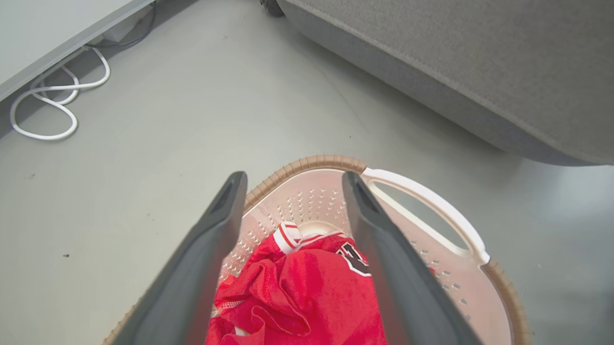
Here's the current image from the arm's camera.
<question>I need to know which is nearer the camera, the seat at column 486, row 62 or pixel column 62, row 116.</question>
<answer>seat at column 486, row 62</answer>
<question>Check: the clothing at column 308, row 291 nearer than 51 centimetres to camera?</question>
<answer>yes</answer>
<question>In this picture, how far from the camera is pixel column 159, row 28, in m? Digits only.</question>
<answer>0.528</answer>
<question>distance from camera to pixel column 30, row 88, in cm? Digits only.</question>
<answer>42.7</answer>
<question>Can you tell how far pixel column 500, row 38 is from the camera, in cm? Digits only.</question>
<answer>23.7</answer>
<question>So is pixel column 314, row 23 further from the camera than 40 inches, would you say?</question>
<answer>no</answer>
